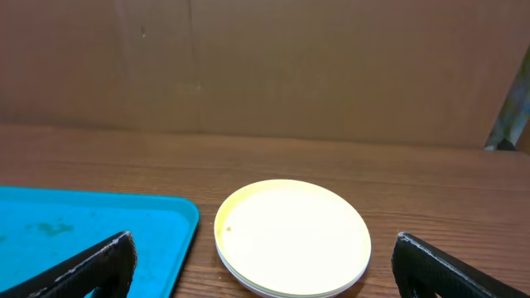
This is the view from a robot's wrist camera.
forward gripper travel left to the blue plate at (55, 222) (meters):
0.208
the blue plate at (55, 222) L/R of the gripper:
left
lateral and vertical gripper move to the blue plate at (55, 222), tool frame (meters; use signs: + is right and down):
(-0.277, 0.166)
